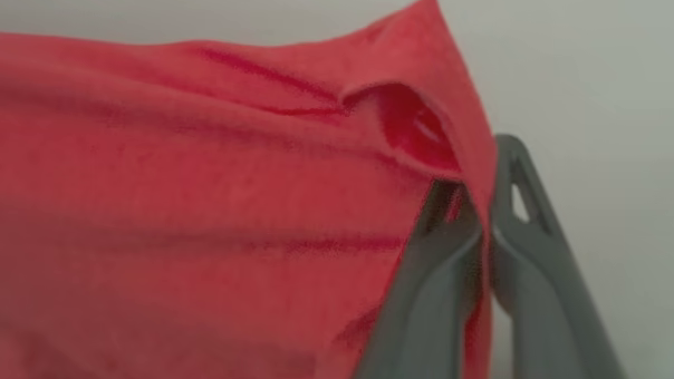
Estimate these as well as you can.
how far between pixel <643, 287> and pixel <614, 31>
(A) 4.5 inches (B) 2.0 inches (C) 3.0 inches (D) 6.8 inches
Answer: (D) 6.8 inches
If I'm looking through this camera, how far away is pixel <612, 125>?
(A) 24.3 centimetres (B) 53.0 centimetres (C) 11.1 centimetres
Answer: (A) 24.3 centimetres
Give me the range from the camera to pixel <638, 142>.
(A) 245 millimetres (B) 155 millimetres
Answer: (A) 245 millimetres
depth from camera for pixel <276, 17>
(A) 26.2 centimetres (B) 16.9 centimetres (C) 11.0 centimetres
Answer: (A) 26.2 centimetres
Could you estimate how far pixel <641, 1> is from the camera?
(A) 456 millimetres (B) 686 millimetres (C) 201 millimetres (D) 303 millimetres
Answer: (C) 201 millimetres
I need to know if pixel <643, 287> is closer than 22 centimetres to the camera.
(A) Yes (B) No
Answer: (B) No
